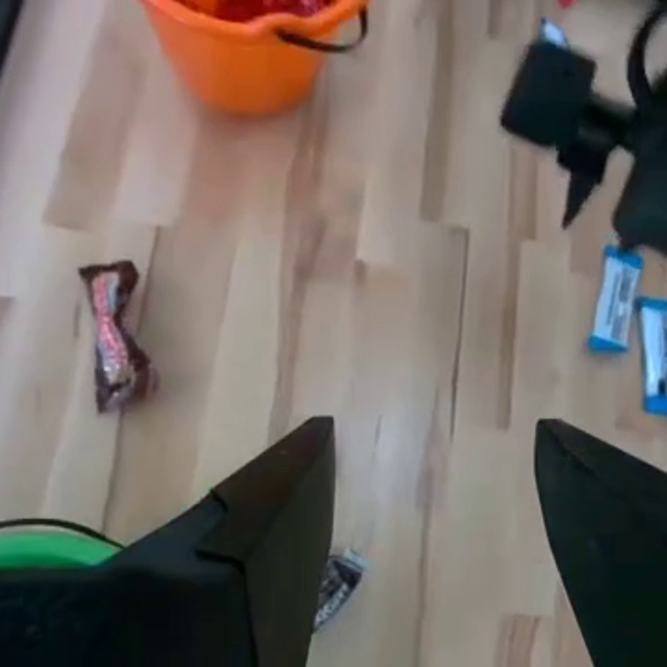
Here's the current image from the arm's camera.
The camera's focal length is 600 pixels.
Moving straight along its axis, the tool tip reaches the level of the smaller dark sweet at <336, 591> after 20.8 cm.
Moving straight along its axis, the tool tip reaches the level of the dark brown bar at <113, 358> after 25.3 cm.
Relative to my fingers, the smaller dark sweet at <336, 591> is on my left.
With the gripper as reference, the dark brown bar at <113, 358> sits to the left.
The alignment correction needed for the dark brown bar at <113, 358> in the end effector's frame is 18.1 cm to the left and 8.5 cm down.
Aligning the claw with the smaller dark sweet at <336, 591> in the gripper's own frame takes 4.1 cm to the left and 22.7 cm down.
